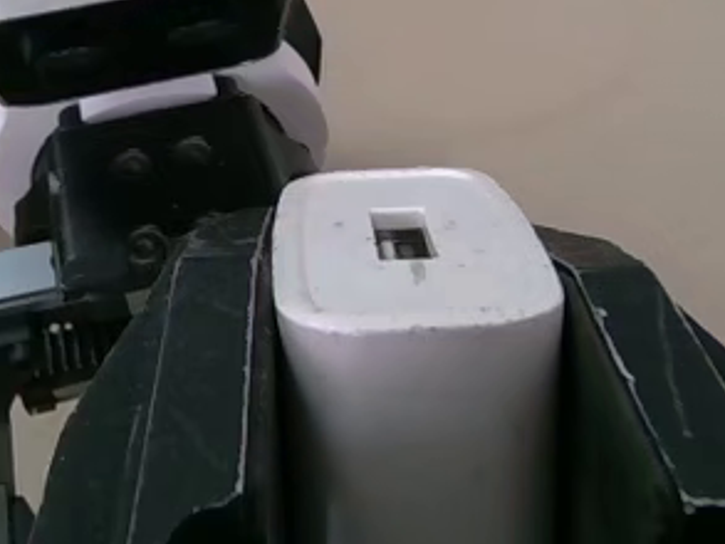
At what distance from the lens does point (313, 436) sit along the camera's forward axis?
2.90 inches

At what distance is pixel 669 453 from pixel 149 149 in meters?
0.119

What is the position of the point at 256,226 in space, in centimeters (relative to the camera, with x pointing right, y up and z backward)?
(-0.9, 0.4, -8.5)

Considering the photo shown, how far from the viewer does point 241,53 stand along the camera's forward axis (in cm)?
14.7

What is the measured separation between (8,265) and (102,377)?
0.098 meters

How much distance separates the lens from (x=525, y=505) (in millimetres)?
77

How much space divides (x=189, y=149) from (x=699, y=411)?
0.377 feet

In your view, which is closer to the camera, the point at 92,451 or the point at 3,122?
the point at 92,451

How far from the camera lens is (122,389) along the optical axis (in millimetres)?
66

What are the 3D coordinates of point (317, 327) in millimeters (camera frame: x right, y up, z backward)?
(-3, -4, -70)

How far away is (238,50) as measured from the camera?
0.145 metres

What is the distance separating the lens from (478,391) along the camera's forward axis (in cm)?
7.1

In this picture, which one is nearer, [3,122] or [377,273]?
[377,273]

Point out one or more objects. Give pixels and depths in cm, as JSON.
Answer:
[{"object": "white charger", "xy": [411, 369], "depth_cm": 7.0}]

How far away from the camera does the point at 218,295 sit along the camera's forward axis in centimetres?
7.4

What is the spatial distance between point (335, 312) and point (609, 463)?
21 mm

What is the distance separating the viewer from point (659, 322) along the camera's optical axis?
73mm
